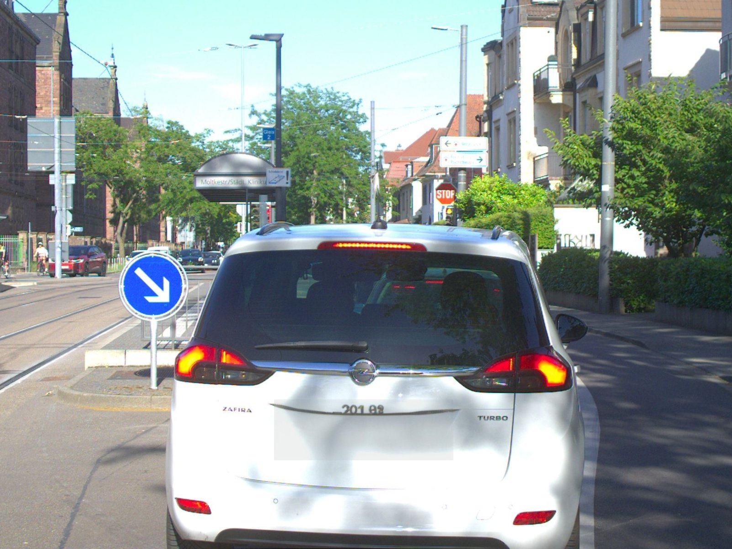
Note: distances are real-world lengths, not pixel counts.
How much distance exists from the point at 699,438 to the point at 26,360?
10.7m

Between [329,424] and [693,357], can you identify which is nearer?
[329,424]

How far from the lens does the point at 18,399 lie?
15.5 metres

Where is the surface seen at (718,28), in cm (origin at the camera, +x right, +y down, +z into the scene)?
(1113, -771, 4958)

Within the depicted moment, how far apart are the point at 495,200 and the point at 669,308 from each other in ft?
84.8

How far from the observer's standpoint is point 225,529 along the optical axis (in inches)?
248

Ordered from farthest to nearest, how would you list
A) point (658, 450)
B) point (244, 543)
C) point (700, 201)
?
point (700, 201)
point (658, 450)
point (244, 543)

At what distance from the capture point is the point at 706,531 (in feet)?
29.4

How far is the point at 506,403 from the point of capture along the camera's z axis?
6189mm

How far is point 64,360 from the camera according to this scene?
2071 centimetres

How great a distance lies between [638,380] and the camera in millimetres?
18797

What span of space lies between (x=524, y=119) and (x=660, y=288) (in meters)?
36.6

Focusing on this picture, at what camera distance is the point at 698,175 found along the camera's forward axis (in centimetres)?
3054

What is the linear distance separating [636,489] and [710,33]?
41.3 meters

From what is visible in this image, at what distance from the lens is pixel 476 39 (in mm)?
59254

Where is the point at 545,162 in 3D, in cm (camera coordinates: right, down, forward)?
(763, -473, 6691)

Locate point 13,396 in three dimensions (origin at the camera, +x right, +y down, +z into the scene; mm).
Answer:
(-3551, 1224, 15753)

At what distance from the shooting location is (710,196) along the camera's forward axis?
1210 inches

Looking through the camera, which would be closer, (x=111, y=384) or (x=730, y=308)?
(x=111, y=384)

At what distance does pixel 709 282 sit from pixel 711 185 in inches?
97.0

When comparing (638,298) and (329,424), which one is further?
(638,298)

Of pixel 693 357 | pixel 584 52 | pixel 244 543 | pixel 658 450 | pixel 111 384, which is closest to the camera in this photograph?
pixel 244 543

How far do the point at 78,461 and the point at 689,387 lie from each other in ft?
29.5
